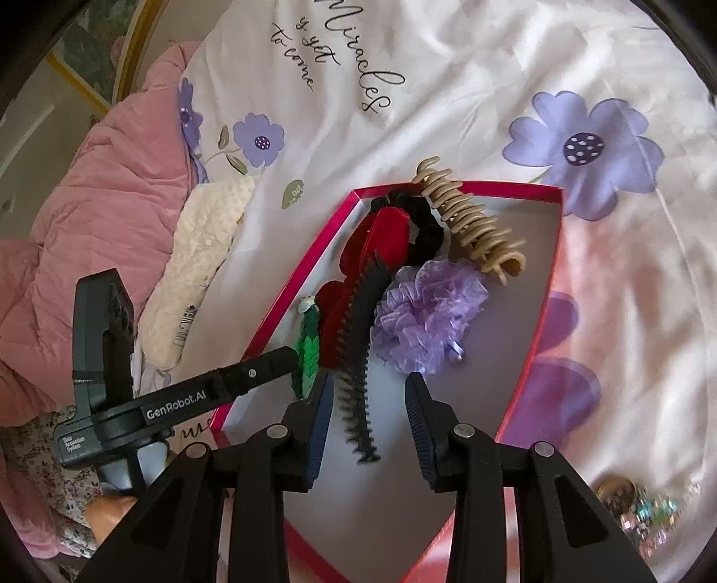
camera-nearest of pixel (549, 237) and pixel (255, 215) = pixel (549, 237)
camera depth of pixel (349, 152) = 332mm
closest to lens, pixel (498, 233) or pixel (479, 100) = pixel (498, 233)
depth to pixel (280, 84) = 343mm
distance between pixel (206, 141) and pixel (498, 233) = 681mm
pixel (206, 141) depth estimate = 496mm
